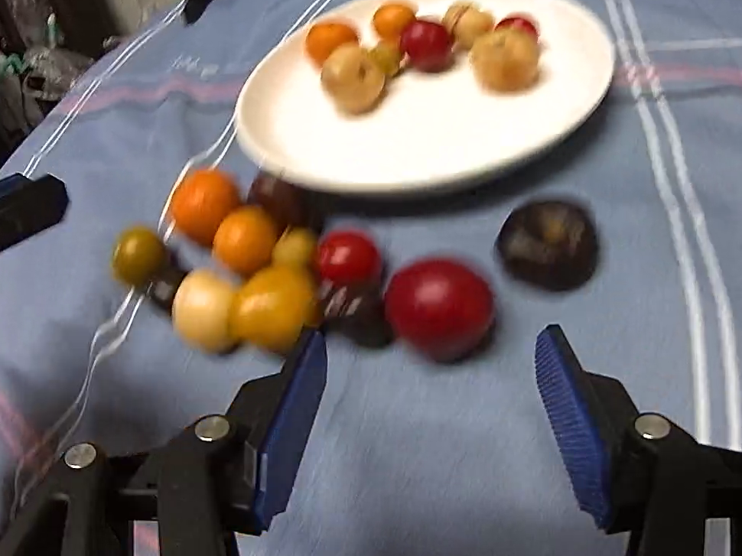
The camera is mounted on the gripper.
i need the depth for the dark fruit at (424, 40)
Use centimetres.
Maybe 30.8 centimetres.
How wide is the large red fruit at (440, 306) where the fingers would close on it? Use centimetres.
4.2 centimetres or so.
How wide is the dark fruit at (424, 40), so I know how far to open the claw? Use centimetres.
About 3.7 centimetres.
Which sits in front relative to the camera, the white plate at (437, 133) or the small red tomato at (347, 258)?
Looks like the small red tomato.
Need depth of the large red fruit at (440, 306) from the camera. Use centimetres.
About 16.9 centimetres.
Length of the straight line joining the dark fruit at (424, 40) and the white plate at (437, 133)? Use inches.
2.9 inches
